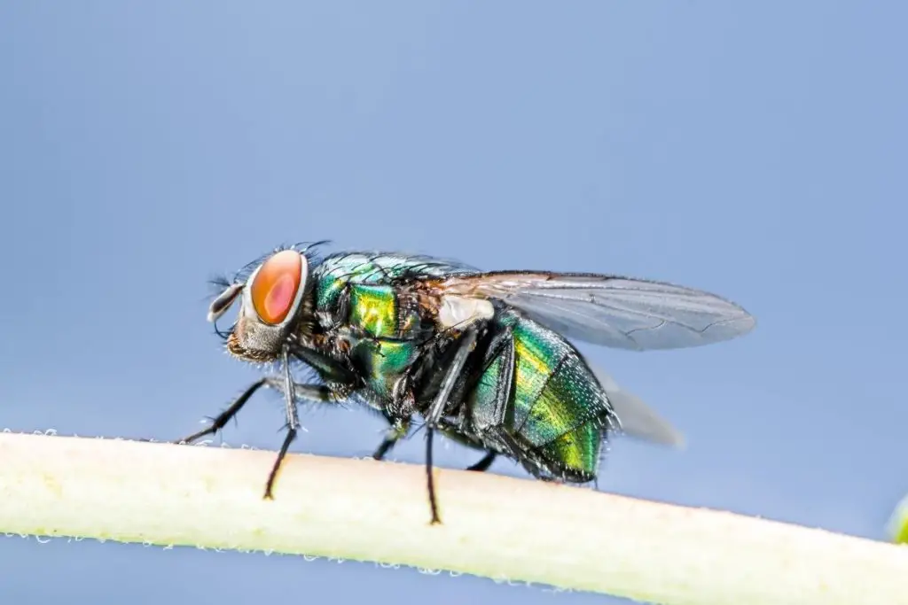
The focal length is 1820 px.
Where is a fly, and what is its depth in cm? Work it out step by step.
Position in the image: (461, 351)
Opposite edges: (221, 333), (752, 329)
Span in the image = √((752 − 221)² + (333 − 329)²) = 531 px
Actual span ≈ 1.1 cm
Distance = focal length × actual span ÷ span in the image = 1820 × 1.1 ÷ 531 = 3.8 cm
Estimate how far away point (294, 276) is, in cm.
3.7
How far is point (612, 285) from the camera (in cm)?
3.7
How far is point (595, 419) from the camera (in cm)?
3.7
